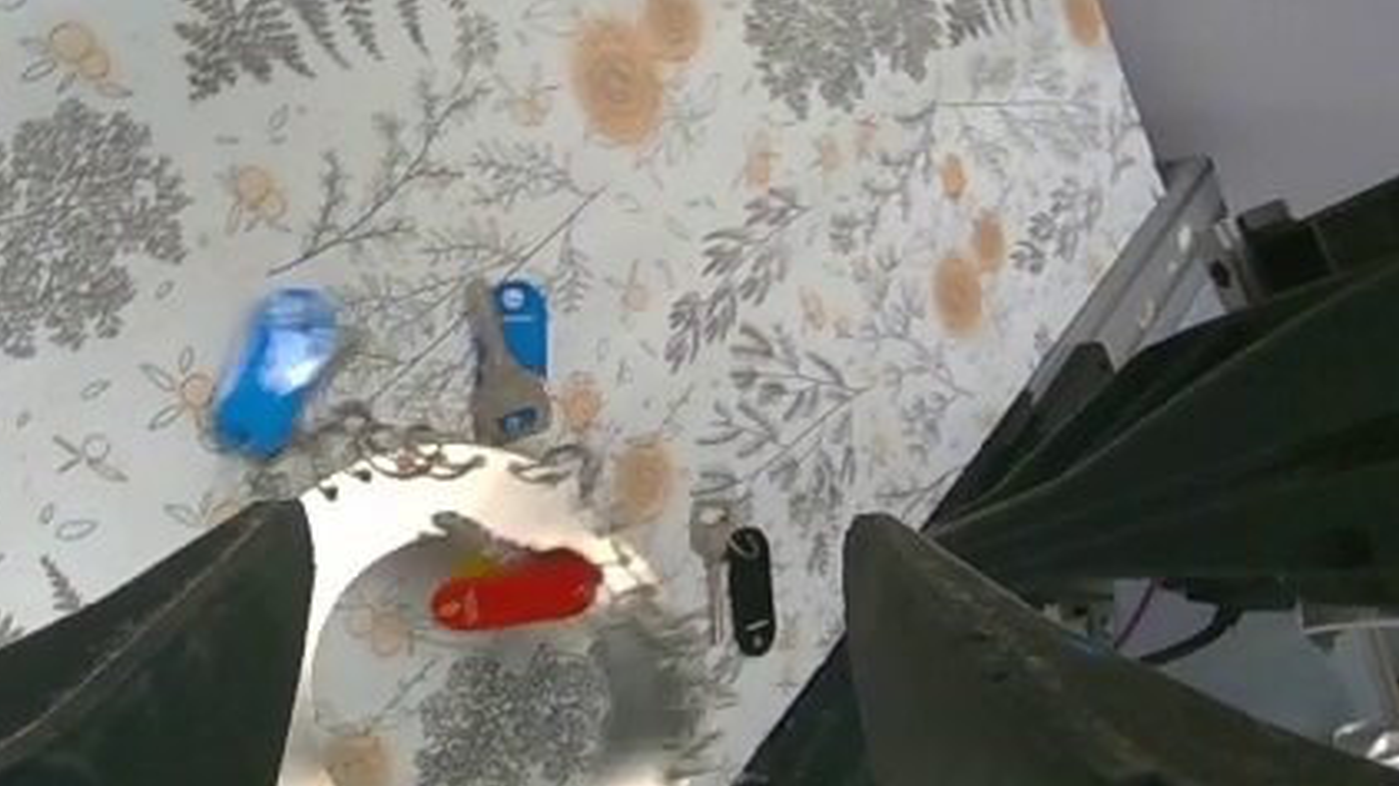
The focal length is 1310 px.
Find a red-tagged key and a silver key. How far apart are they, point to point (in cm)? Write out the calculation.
Red-tagged key: at (548, 588), depth: about 37.6 cm
Silver key: at (512, 406), depth: about 40.6 cm
Offset across the image: about 5.3 cm
Depth offset = 40.6 - 37.6 = 3.0 cm
Distance = sqrt(offset across the image^2 + depth offset^2) = sqrt(5.3^2 + 3.0^2) = 6.1 cm
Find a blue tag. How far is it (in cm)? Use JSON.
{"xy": [290, 346], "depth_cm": 35.2}
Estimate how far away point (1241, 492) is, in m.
0.21
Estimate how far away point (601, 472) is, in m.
0.44
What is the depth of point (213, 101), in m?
0.36
